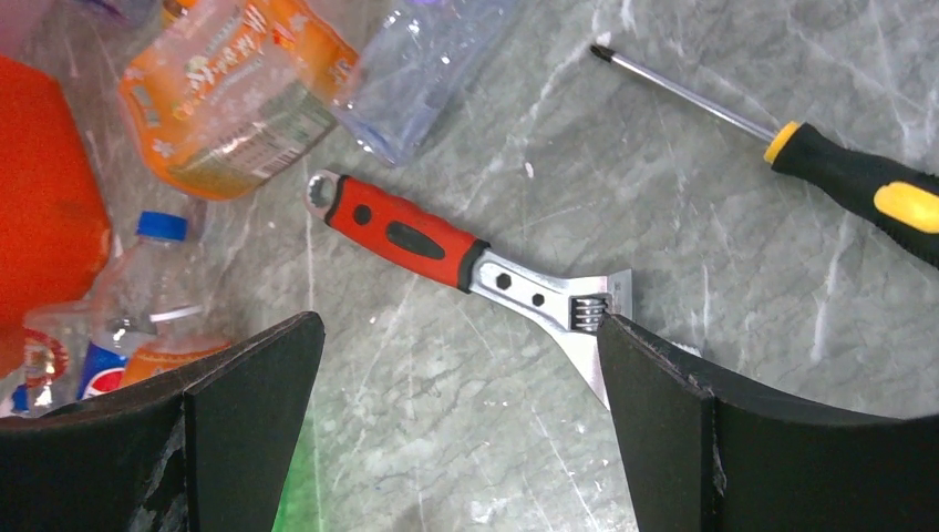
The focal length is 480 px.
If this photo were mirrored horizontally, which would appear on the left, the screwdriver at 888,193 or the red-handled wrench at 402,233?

the screwdriver

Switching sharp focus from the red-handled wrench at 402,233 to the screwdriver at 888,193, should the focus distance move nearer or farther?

nearer

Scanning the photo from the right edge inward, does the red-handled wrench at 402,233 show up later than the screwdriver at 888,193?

yes

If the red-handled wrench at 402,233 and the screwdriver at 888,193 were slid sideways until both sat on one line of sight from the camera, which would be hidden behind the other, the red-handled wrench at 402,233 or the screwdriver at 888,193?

the red-handled wrench

